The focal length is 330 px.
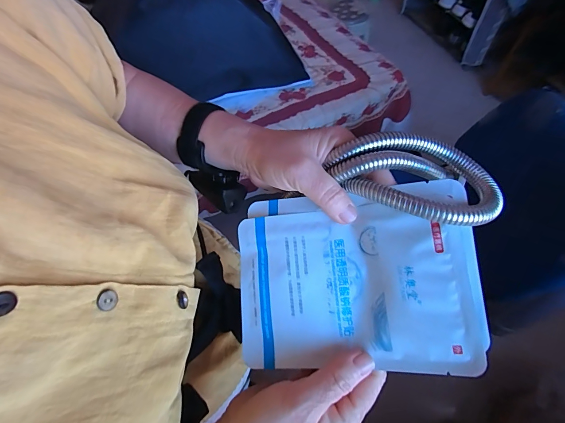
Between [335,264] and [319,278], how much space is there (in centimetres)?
1.7

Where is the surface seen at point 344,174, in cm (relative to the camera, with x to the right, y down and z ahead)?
(4.6, -2.8, 25.3)

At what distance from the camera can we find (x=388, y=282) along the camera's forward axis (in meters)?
0.243

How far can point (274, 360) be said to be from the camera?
25.7cm

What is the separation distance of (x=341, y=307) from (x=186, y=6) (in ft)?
3.660

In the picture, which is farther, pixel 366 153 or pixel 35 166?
pixel 366 153

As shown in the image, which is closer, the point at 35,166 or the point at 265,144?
the point at 35,166

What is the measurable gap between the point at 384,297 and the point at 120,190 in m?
0.201

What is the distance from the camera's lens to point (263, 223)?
0.919 feet

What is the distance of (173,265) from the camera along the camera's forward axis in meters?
0.235

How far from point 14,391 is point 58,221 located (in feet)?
0.271

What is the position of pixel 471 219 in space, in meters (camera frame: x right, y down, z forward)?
(0.123, 0.005, 0.224)

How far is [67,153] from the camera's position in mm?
197

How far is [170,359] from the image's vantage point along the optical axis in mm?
219

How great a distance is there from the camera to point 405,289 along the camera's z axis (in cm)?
23.7

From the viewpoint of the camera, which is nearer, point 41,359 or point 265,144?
point 41,359

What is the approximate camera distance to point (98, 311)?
0.194 m

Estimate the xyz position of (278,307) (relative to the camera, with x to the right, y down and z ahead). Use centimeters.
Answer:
(-0.4, 7.7, 26.5)

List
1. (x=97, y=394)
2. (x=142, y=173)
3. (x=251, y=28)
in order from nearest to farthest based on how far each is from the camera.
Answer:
(x=97, y=394), (x=142, y=173), (x=251, y=28)

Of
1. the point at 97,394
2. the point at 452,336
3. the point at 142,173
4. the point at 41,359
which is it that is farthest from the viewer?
the point at 142,173

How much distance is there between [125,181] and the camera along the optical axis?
0.235m

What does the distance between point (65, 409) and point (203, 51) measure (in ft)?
3.760

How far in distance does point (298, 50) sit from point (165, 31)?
0.571m
